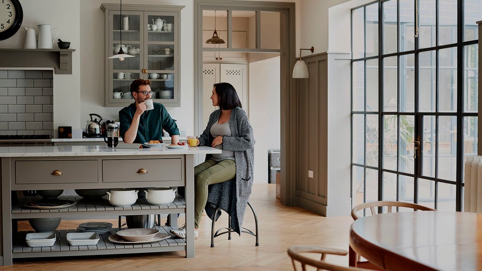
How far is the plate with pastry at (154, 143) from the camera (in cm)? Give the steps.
Edge pixels: (143, 143), (162, 141)
Actual size ~ 16.7 cm
Apparent size = sqrt((162 - 143)**2 + (143 - 141)**2) = 19 px
Focal length ~ 550 px
Depth = focal length * actual size / apparent size = 550 * 16.7 / 19 = 483.4 cm
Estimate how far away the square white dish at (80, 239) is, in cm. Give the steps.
Edge pixels: (66, 239), (99, 238)
Actual size ~ 26.9 cm
Apparent size = sqrt((99 - 66)**2 + (239 - 238)**2) = 33 px
Depth = focal length * actual size / apparent size = 550 * 26.9 / 33 = 448.3 cm
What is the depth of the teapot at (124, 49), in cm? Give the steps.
Edge pixels: (113, 48), (132, 48)
Actual size ~ 22.6 cm
Apparent size = 132 - 113 = 19 px
Depth = focal length * actual size / apparent size = 550 * 22.6 / 19 = 654.2 cm
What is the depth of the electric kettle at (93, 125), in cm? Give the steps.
Edge pixels: (94, 113), (94, 137)
Actual size ~ 28.3 cm
Apparent size = 137 - 113 = 24 px
Depth = focal length * actual size / apparent size = 550 * 28.3 / 24 = 648.5 cm
